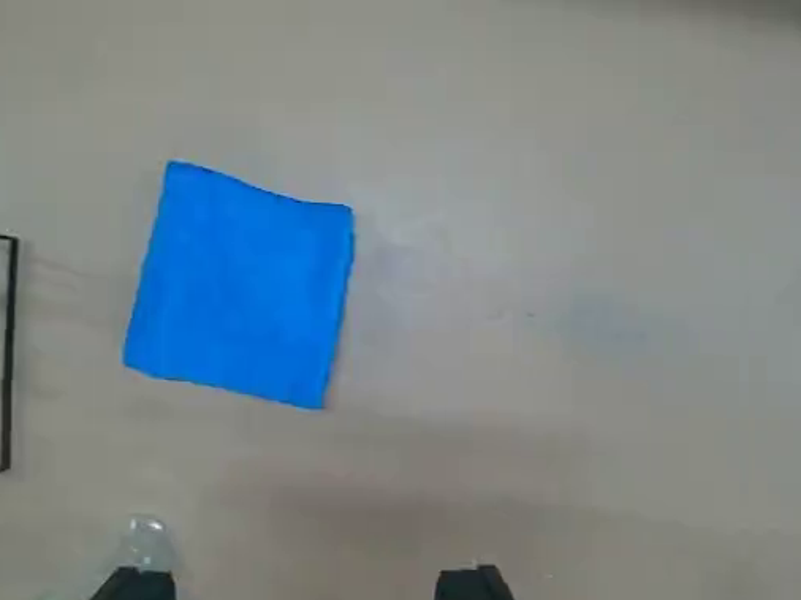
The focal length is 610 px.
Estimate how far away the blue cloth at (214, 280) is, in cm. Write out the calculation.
True span ≈ 18.4 cm
Edge pixels: (143, 264), (342, 309)
Apparent span = sqrt((342 - 143)^2 + (309 - 264)^2) = 204 px
Distance = focal length * true span / apparent span = 610 * 18.4 / 204 = 55.0 cm
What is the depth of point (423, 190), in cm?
55.7
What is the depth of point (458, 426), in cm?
58.1
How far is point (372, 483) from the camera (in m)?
0.590
